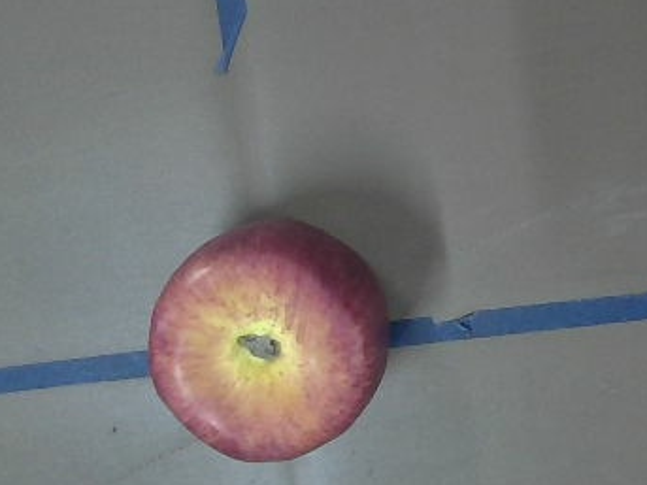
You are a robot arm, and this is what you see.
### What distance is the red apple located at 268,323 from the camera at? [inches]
10

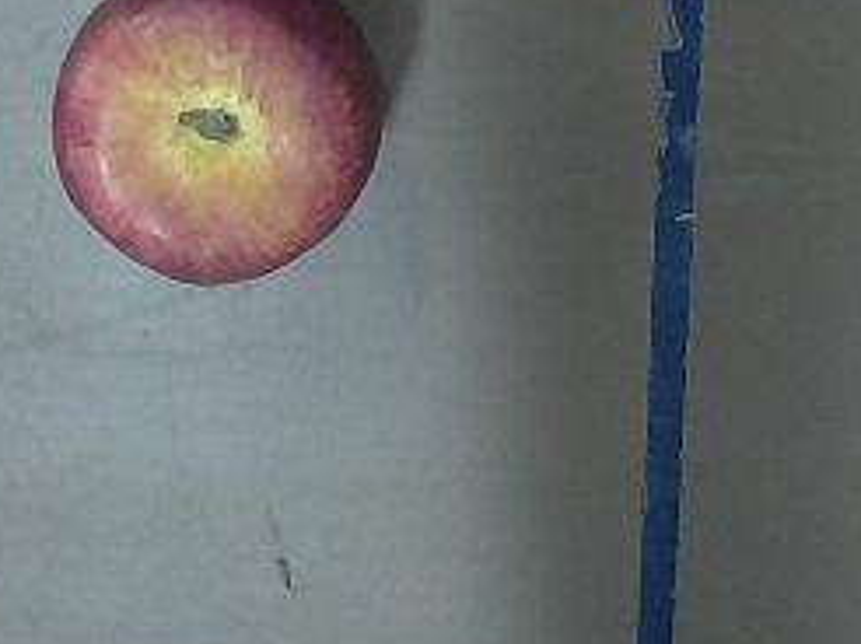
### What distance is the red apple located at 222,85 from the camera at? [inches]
14

